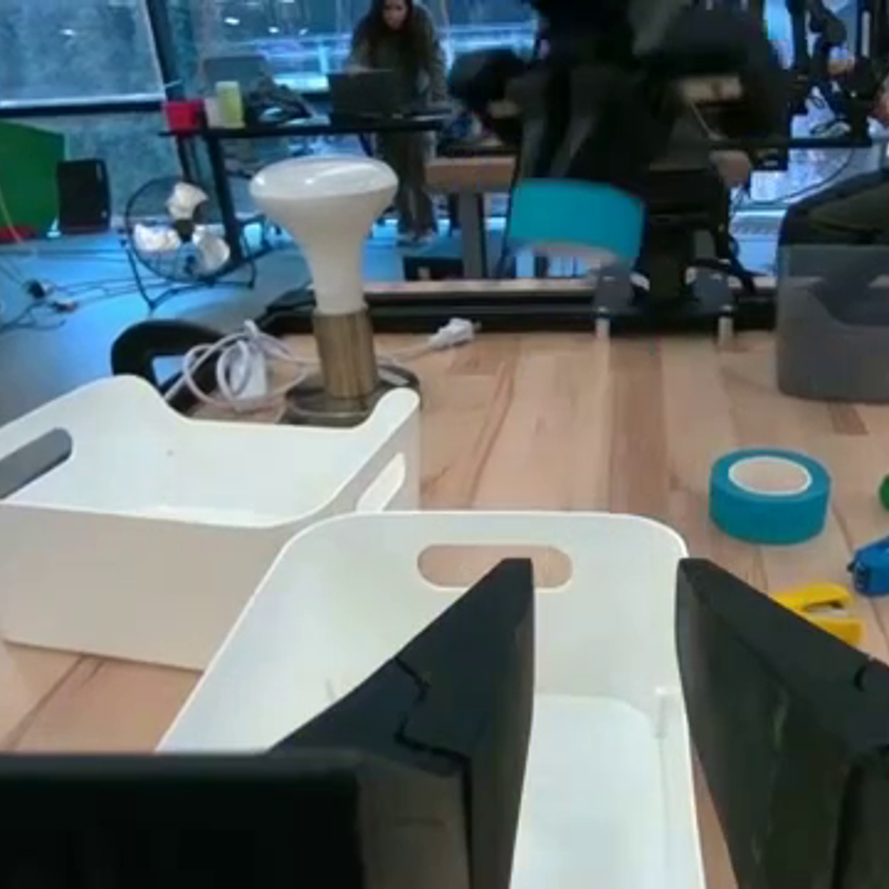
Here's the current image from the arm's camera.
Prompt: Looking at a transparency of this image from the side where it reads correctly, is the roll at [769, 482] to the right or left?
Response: Right.

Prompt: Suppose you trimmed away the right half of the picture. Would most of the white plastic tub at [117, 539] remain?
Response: Yes.

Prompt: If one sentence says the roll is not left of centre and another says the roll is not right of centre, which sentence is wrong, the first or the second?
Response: The second.

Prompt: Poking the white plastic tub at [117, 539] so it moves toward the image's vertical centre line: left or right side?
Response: Left.

